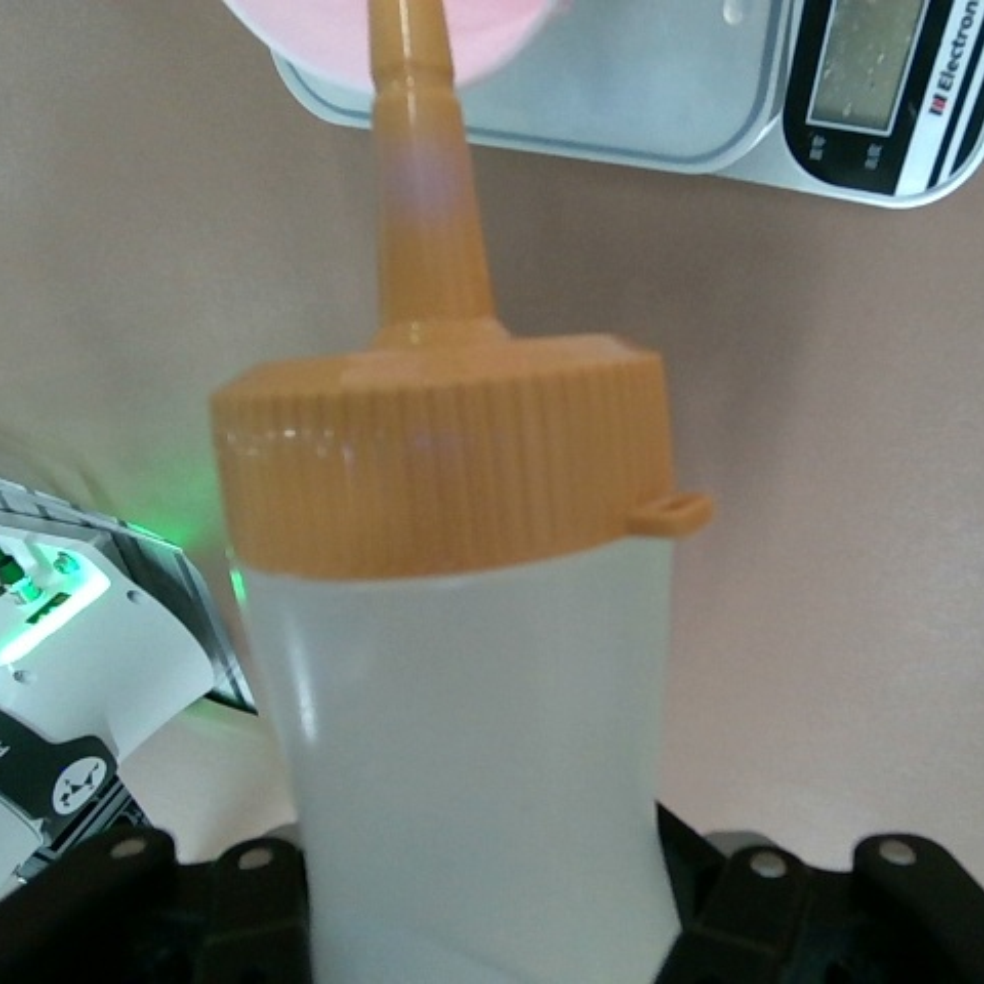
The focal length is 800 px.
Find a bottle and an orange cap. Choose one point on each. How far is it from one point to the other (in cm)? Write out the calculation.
Bottle: at (454, 507), depth ≈ 7.8 cm
Orange cap: at (449, 449), depth ≈ 7.7 cm
Offset in the image plane ≈ 0.6 cm
Depth offset = 7.8 − 7.7 = 0.1 cm
Straight-line distance = √(offset in the image plane² + depth offset²) = √(0.6² + 0.1²) = 0.6 cm
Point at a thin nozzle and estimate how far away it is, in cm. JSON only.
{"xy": [437, 292], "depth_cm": 10.3}
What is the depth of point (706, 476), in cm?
31.7
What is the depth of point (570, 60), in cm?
20.3
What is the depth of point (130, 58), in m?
0.292
